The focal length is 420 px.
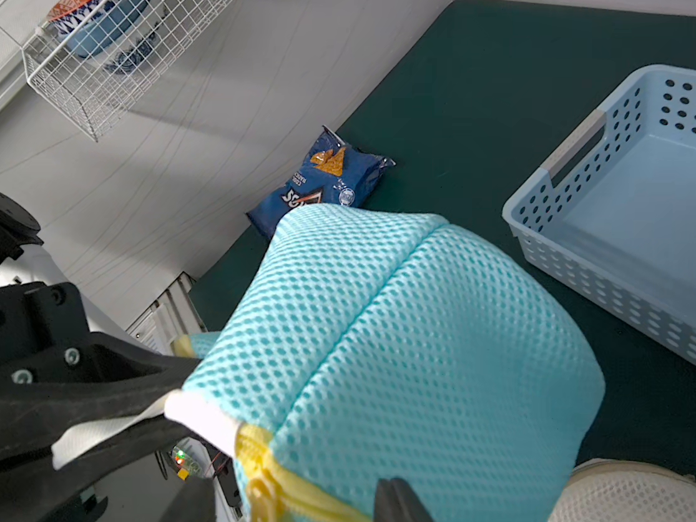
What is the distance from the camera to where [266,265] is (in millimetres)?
150

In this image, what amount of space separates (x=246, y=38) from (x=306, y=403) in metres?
0.66

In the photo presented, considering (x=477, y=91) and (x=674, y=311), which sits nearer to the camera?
(x=674, y=311)

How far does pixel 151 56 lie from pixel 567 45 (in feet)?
1.95

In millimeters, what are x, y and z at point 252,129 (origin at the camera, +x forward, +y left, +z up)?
(719, 171, 215)

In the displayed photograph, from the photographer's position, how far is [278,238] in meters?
0.16

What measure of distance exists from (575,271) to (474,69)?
42.2 cm

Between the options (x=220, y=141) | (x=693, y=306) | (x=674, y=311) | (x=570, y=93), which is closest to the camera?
(x=674, y=311)

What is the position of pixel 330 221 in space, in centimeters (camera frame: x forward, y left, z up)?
(15.8, 0.8, 1.4)

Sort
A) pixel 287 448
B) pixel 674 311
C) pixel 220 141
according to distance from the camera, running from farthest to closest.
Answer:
1. pixel 220 141
2. pixel 674 311
3. pixel 287 448

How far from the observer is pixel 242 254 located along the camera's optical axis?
73.8 centimetres

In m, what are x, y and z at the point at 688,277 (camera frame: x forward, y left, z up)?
(0.441, -0.309, -0.015)

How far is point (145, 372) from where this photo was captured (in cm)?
15.0

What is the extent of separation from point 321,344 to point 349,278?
0.02 m

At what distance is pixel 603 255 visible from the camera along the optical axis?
0.48 metres

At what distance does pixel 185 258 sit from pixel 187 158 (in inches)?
7.30

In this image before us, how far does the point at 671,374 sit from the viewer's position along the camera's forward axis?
0.41m

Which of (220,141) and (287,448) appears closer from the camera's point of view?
(287,448)

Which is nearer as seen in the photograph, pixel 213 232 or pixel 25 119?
pixel 25 119

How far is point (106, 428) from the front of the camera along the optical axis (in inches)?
4.66

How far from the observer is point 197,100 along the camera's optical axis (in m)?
0.64

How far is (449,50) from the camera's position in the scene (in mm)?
791

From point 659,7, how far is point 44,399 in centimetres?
82.2
